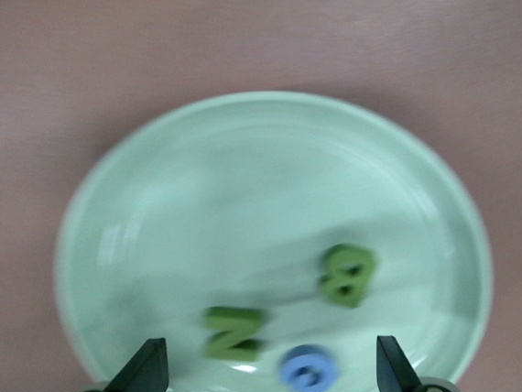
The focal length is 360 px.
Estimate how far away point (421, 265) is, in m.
0.179
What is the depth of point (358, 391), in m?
0.206
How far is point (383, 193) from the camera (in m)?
0.168
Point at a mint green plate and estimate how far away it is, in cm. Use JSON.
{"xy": [221, 205], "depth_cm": 17.3}
